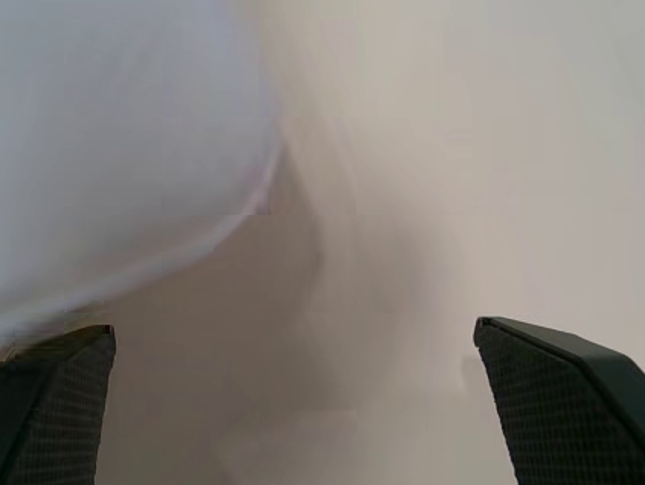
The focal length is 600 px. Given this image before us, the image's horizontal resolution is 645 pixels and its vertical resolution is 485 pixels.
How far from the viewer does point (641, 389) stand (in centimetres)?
7.3

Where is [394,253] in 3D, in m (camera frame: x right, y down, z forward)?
(0.014, 0.002, 0.125)

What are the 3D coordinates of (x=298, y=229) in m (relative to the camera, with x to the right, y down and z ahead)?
(-0.005, -0.002, 0.117)

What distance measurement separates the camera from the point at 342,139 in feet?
0.400

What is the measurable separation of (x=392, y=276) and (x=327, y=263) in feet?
0.048

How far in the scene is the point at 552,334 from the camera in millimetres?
90

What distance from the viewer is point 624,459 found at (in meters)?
0.066

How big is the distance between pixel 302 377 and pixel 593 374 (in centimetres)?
5.1

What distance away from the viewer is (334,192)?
0.397 feet

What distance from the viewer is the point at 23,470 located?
5.8 centimetres

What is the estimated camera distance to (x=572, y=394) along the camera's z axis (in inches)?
2.97

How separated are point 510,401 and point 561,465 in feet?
0.056

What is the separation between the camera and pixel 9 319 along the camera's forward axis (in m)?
0.074

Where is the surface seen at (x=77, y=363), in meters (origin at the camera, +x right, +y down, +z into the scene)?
(-0.031, 0.015, 0.073)

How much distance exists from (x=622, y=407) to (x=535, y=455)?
0.76 inches

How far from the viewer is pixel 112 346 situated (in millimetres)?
78
